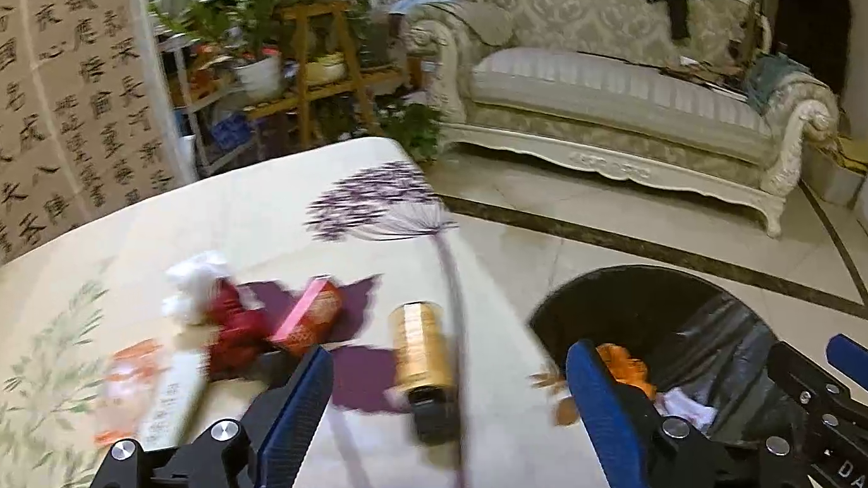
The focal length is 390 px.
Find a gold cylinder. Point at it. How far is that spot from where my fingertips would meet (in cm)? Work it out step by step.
Where the fingertips would meet: at (448, 353), depth ≈ 13.1 cm
Gold cylinder: at (420, 353), depth ≈ 17.8 cm
Ahead = object depth − fingertip depth = 17.8 − 13.1 = 4.7 cm
Right of the fingertips ≈ -1.3 cm
Down from the fingertips ≈ 1.3 cm
Distance = √(ahead² + right² + down²) = √(4.7² + (-1.3)² + 1.3²) = 5.0 cm
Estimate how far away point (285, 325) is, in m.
0.19
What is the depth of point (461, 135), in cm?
163.4
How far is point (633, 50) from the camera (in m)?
1.61
